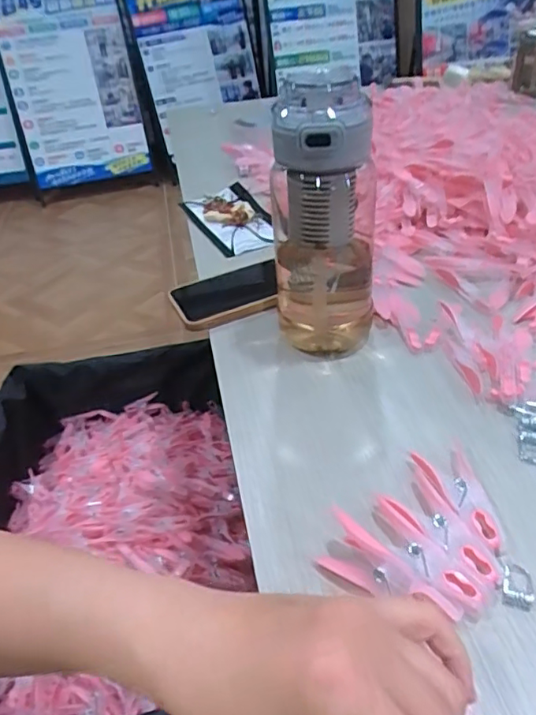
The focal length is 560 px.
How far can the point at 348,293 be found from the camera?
492mm

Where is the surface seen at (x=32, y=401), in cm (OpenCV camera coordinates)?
(-46.9, 8.7, 110.8)

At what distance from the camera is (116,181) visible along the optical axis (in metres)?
2.527

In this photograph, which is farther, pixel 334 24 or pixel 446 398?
pixel 334 24

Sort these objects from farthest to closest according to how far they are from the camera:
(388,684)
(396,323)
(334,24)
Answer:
(334,24)
(396,323)
(388,684)

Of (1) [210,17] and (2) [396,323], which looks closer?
(2) [396,323]

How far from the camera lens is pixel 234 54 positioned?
2.297 metres

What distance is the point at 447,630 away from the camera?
23.8 centimetres

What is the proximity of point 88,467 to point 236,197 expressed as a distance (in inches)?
19.70

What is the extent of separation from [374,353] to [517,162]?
0.985 ft

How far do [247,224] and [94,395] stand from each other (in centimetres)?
60.8

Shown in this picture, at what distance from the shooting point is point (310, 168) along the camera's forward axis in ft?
1.232

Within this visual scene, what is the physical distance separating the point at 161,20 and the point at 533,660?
2.315 metres

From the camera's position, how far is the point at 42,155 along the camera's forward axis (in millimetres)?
2605

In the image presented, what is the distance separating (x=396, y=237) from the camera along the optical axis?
586 mm

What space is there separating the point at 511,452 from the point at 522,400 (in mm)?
46

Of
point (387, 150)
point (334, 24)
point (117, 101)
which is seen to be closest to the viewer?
point (387, 150)

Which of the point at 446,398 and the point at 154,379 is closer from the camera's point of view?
the point at 446,398

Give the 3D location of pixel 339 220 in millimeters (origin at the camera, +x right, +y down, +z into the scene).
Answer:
(52, -101, 409)

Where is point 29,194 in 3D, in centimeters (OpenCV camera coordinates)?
(-111.7, -76.2, 260.4)

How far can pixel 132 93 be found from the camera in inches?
95.30

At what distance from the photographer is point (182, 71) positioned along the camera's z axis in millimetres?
2333

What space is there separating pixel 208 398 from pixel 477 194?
69.7 centimetres
